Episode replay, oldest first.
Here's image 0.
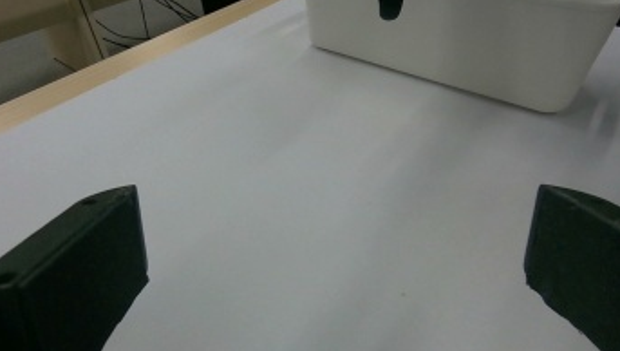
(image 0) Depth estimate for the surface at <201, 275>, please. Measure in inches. 9.0 inches.
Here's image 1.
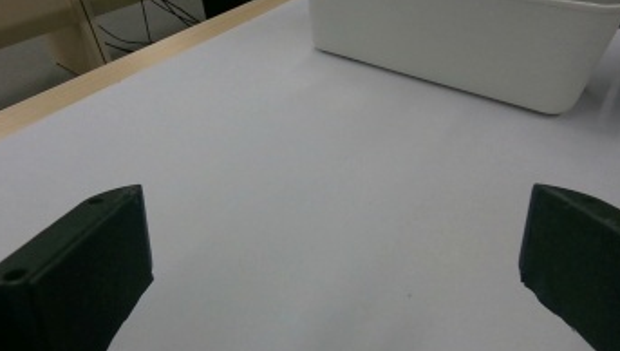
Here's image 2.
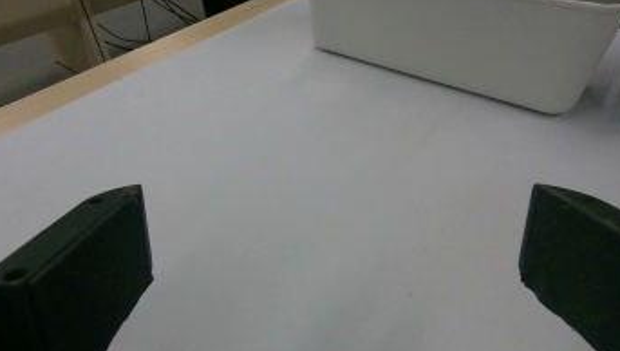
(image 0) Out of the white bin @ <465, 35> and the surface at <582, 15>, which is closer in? The surface at <582, 15>.
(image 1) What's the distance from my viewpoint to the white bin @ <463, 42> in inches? 13.3 inches.
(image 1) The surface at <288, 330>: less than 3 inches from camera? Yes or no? No.
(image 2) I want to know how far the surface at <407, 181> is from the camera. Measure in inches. 11.2 inches.
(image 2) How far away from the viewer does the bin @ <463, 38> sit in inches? 13.3 inches.
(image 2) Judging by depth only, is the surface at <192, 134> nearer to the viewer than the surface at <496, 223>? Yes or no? No.
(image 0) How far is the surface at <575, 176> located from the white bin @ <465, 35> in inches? 5.6 inches.
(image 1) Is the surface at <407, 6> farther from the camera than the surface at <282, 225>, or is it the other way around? The surface at <407, 6>.
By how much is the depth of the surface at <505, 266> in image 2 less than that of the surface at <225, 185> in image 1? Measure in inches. 2.2 inches.
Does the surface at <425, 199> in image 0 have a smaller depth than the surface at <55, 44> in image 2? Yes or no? Yes.
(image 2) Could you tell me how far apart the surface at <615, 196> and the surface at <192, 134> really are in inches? 12.6 inches.
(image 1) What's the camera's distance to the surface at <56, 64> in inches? 74.9 inches.
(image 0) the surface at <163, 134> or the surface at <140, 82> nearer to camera The surface at <163, 134>.
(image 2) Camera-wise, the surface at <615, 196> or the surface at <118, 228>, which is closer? The surface at <118, 228>.
